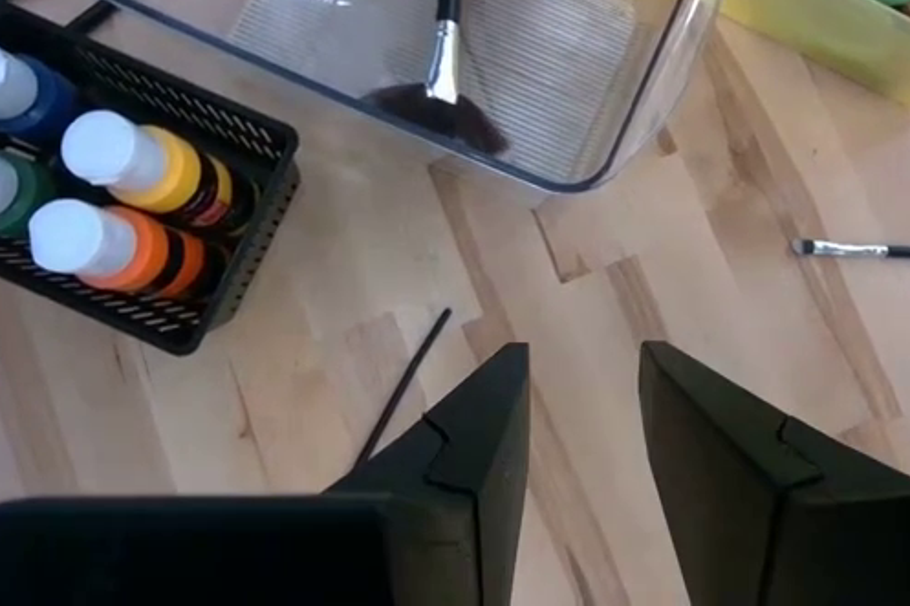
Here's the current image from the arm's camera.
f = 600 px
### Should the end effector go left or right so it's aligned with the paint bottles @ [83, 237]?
Left

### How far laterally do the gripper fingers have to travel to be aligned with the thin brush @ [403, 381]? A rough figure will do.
Left: 83 millimeters

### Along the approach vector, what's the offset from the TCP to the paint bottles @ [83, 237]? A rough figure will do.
~109 millimeters

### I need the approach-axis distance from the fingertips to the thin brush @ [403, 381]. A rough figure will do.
~174 millimeters

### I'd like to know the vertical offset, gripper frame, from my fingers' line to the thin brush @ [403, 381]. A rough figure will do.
Down: 105 millimeters

